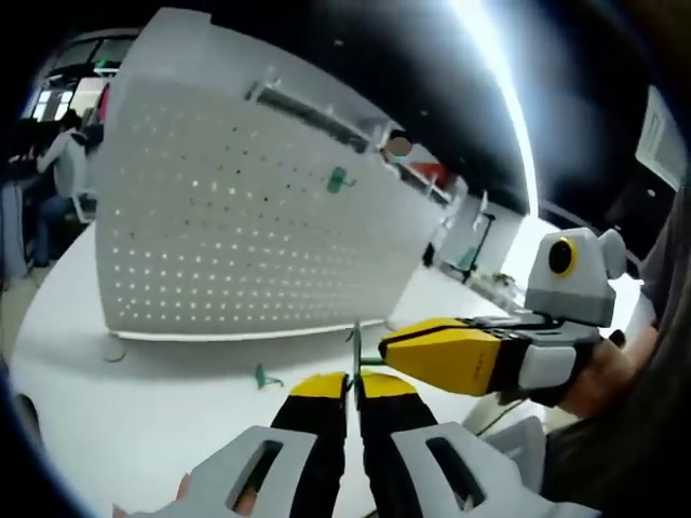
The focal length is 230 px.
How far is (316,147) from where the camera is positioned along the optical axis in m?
0.303

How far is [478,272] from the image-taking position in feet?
10.629

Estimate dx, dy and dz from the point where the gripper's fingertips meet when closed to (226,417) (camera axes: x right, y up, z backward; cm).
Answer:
(-16.1, -15.4, -9.8)

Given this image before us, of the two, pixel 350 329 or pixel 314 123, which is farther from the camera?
pixel 314 123

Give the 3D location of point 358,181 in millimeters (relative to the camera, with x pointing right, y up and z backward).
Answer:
(17, 142, -381)

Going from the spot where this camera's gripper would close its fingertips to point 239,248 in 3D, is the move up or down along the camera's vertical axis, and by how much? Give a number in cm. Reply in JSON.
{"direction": "up", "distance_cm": 7.2}

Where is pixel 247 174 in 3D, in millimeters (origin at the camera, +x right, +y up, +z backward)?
(-133, 117, -264)

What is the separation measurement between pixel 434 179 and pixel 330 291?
364.4 centimetres

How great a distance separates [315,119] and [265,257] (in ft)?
8.568

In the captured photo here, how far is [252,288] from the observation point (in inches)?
13.77

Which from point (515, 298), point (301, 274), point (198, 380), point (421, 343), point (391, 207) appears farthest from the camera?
point (515, 298)

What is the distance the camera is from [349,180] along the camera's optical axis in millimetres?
367

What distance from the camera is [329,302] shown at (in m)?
0.485

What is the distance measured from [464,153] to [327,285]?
4100 mm

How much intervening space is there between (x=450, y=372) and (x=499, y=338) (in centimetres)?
2.6

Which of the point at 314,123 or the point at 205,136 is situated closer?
the point at 205,136

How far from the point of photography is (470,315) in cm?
108.1

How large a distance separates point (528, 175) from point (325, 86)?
3.263 meters

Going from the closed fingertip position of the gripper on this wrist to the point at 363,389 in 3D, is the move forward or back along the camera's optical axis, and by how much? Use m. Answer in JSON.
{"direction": "back", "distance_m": 0.038}

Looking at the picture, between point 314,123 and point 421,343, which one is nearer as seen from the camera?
point 421,343

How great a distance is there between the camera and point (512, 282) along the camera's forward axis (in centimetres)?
311.5

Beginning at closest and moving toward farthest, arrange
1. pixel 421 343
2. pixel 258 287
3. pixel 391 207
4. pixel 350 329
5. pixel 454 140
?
pixel 421 343, pixel 258 287, pixel 391 207, pixel 350 329, pixel 454 140

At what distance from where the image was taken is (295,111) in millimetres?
2173

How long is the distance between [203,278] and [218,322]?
0.090 metres

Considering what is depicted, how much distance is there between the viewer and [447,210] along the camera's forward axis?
14.872ft

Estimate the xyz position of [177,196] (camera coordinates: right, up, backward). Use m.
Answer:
(-0.213, 0.083, -0.217)

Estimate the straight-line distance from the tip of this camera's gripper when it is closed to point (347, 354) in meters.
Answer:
0.370
